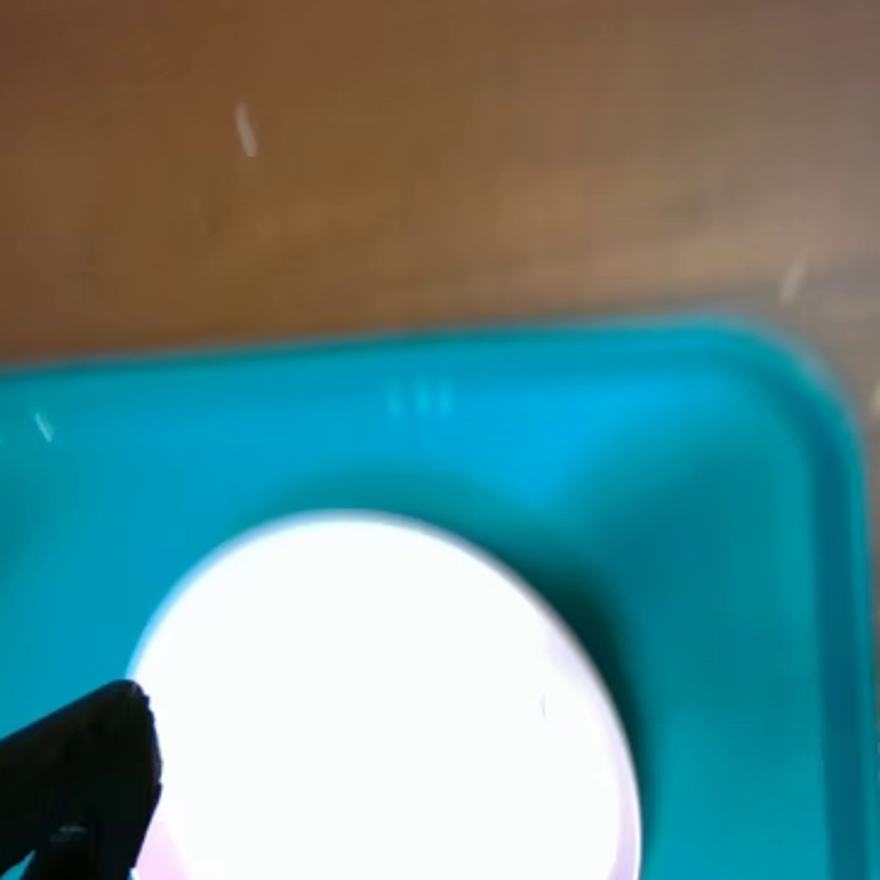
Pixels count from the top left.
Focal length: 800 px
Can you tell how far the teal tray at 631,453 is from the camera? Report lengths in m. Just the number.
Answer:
0.256
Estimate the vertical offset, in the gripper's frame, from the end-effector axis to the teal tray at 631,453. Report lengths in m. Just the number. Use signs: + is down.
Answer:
0.040
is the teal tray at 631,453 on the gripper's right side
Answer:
yes
